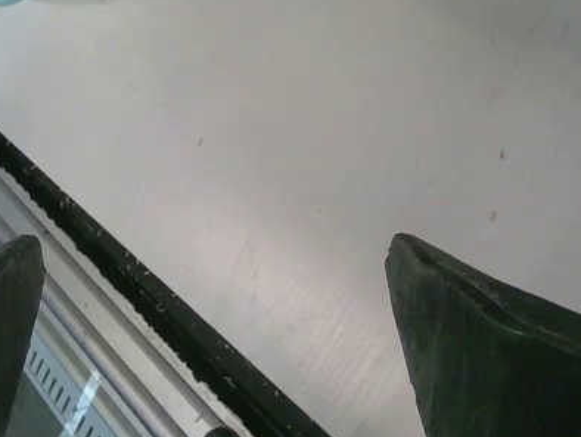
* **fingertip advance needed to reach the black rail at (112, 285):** 14.0 cm
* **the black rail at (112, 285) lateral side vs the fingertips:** left
